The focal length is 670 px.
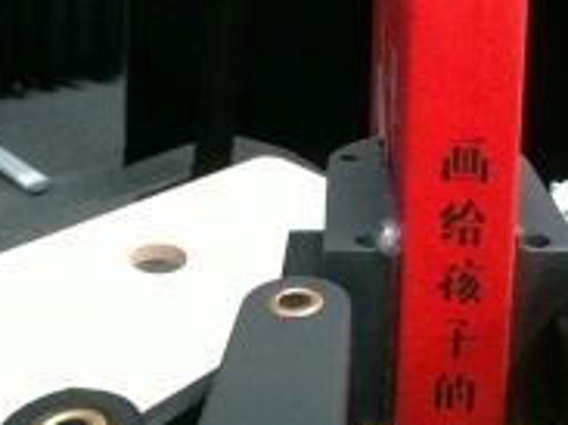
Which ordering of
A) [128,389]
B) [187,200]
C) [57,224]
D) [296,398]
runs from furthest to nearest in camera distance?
[57,224], [187,200], [128,389], [296,398]

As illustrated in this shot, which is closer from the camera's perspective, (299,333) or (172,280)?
(299,333)

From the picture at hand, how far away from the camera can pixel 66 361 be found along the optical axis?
480 mm

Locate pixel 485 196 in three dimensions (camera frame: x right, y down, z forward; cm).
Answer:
(2.1, -0.2, 6.7)

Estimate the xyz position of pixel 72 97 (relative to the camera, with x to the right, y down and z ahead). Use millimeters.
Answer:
(-809, -452, 2682)

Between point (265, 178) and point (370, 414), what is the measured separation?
682 mm

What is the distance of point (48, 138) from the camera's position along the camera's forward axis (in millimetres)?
2340

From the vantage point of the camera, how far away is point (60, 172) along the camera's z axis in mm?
2129

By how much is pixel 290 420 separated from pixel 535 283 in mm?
36

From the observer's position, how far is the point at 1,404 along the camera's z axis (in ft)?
1.451

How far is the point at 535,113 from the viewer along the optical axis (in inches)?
54.22

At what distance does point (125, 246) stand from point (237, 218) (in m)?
0.116

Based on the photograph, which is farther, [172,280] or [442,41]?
[172,280]

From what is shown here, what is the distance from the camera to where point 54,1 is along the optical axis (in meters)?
2.498

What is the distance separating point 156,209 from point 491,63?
2.058 ft

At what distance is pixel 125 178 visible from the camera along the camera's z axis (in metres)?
2.148

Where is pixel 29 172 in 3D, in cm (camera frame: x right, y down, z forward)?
(-72.9, -12.3, 203.8)

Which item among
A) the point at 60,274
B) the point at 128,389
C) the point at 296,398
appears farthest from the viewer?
the point at 60,274

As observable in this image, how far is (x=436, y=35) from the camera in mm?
63

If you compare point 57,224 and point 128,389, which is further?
point 57,224

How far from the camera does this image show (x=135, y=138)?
1.807m

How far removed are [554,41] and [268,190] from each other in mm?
865
